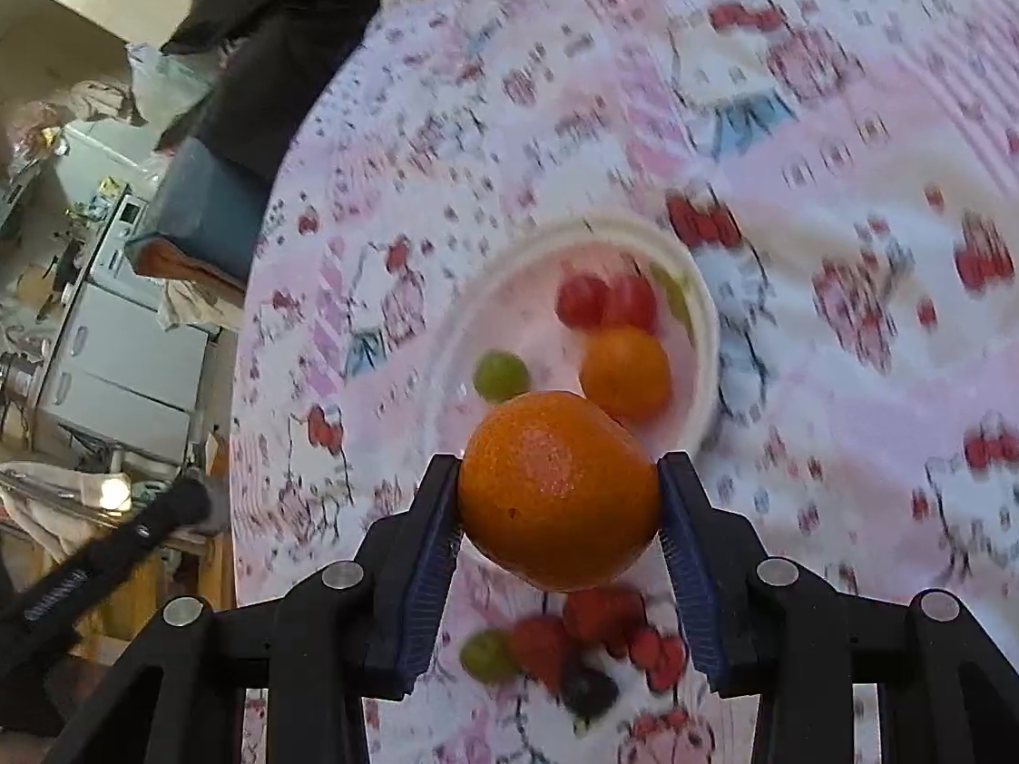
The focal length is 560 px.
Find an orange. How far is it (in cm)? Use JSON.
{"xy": [554, 486], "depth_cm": 9.9}
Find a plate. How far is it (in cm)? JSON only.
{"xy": [504, 310], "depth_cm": 35.5}
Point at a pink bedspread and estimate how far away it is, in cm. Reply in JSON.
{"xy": [943, 40], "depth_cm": 20.5}
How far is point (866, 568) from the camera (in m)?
0.165
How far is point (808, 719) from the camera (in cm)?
4.6
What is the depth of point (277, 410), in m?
0.452
